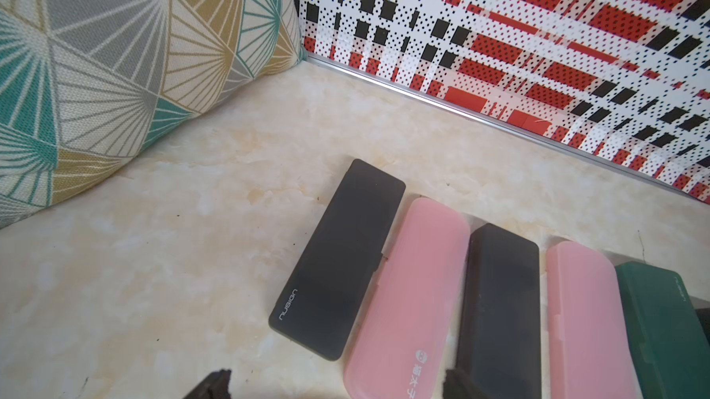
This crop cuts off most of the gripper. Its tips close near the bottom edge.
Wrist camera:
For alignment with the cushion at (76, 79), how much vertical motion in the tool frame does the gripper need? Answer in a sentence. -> According to the wrist camera, the cushion sits relative to the claw's center line at 3.7 in up.
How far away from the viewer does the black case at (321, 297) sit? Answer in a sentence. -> The black case at (321, 297) is at a depth of 9.3 in.
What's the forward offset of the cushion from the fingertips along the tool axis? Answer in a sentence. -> The cushion lies ahead of the gripper tips, along the gripper axis, by 5.7 in.
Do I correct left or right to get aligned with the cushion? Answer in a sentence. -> To line up with the cushion, the gripper must shift left.
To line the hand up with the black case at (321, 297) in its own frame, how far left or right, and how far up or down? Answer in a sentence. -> To line the gripper up with the black case at (321, 297) in its own frame, it should move 0.4 in left and 2.6 in down.
